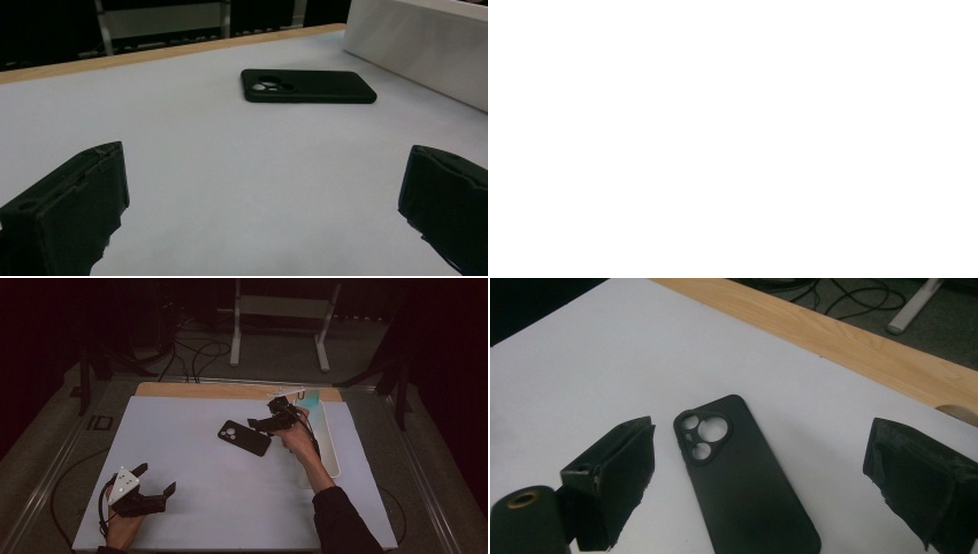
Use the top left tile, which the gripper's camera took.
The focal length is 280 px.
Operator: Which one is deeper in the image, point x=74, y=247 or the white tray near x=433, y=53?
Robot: white tray near x=433, y=53
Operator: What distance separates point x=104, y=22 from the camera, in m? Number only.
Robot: 1.487
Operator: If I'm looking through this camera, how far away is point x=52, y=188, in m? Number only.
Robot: 0.061
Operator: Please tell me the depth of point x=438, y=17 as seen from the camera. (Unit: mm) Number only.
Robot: 351
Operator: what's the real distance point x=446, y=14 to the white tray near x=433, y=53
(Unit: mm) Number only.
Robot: 46
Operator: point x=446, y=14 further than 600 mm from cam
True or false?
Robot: False
